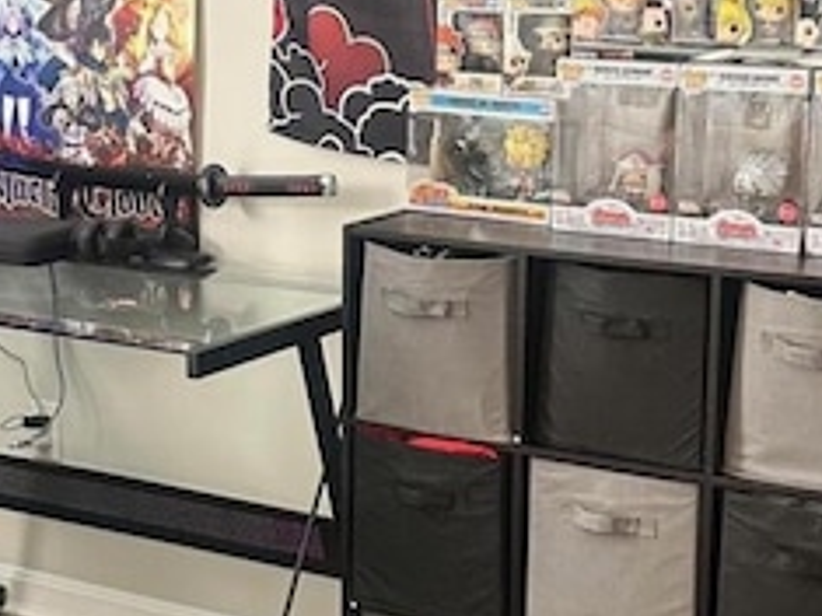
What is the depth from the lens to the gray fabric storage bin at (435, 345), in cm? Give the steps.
Opposite edges: (443, 249), (443, 440)
Real size across the view ≈ 29.8 cm
Apparent size = 440 − 249 = 191 px
Focal length ≈ 2060 px
Distance from the camera = focal length × real size / apparent size = 2060 × 29.8 / 191 = 321.4 cm
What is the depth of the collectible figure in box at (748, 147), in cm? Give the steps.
Opposite edges: (740, 67), (740, 244)
Real size across the view ≈ 26.8 cm
Apparent size = 244 − 67 = 177 px
Distance from the camera = focal length × real size / apparent size = 2060 × 26.8 / 177 = 311.9 cm
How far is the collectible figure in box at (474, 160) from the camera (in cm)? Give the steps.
Opposite edges: (409, 151), (555, 151)
Real size across the view ≈ 24.0 cm
Apparent size = 555 − 409 = 146 px
Distance from the camera = focal length × real size / apparent size = 2060 × 24.0 / 146 = 338.6 cm
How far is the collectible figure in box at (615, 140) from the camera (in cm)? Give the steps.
Opposite edges: (615, 67), (615, 231)
Real size across the view ≈ 25.8 cm
Apparent size = 231 − 67 = 164 px
Distance from the camera = focal length × real size / apparent size = 2060 × 25.8 / 164 = 324.1 cm
